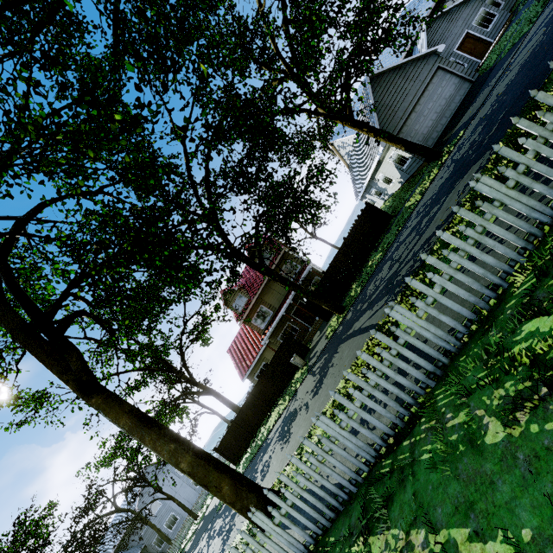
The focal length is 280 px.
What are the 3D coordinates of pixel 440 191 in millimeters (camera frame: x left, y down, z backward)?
(-6593, -3427, -11133)

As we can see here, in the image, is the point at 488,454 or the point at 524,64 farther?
the point at 524,64

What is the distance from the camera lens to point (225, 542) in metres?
11.0

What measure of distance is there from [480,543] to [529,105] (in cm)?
925

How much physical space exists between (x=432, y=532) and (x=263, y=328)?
946 inches

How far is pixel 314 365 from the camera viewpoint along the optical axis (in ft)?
51.5

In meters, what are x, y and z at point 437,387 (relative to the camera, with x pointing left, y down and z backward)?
(-2.19, 1.51, -3.75)

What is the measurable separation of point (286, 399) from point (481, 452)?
1593 cm

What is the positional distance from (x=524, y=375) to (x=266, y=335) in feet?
73.1

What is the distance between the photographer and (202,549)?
1500cm

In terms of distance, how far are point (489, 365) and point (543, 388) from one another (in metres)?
0.78

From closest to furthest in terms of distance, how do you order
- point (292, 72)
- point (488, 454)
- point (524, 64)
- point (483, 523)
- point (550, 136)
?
point (483, 523)
point (488, 454)
point (550, 136)
point (524, 64)
point (292, 72)

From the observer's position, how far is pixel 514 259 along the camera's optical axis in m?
3.58

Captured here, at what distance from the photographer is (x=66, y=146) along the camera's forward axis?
20.7ft

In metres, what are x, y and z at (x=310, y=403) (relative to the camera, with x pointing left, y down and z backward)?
(-1.35, 5.04, -10.94)

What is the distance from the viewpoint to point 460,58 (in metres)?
21.8

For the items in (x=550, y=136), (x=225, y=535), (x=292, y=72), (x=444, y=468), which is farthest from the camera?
(x=292, y=72)

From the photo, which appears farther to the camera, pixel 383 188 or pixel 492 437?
pixel 383 188

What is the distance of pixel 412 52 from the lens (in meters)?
25.0

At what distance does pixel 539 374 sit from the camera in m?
2.27

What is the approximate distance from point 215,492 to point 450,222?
9815 mm

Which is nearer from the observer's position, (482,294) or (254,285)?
(482,294)

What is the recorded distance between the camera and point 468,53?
71.3 ft
